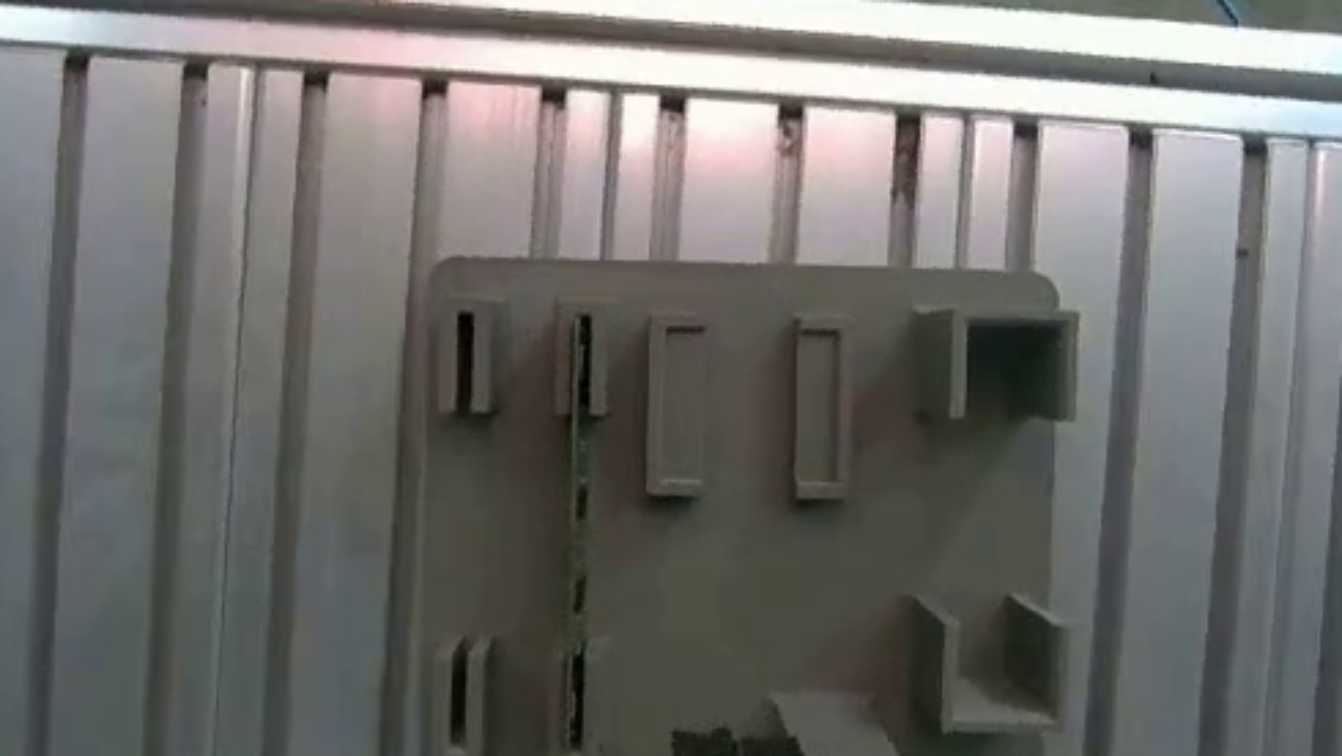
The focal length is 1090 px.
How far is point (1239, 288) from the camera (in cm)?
37.0
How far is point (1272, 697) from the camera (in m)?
0.368
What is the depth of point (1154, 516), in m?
0.366
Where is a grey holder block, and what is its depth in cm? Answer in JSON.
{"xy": [1011, 691], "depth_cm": 34.0}
